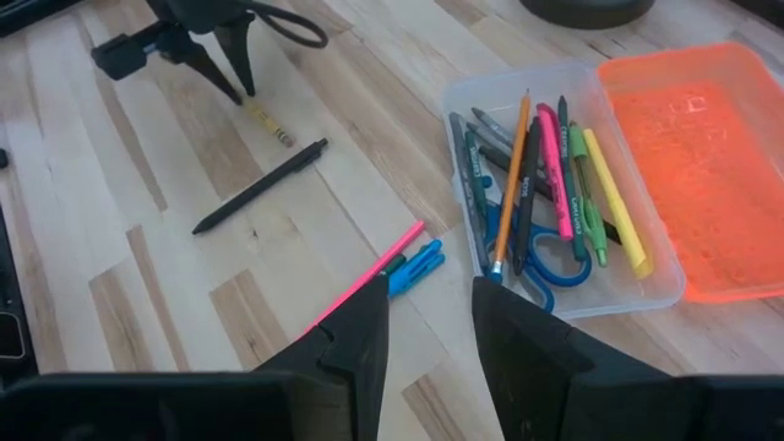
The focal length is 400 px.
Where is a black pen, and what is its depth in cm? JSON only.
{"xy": [306, 157], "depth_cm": 37.0}
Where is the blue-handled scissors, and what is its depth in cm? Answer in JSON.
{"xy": [540, 275], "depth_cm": 29.2}
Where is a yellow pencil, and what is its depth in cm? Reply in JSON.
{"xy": [641, 262], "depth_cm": 27.4}
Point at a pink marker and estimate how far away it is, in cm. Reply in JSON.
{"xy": [548, 118], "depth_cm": 34.6}
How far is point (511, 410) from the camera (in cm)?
8.0
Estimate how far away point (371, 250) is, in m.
0.330
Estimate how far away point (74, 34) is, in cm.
49.5
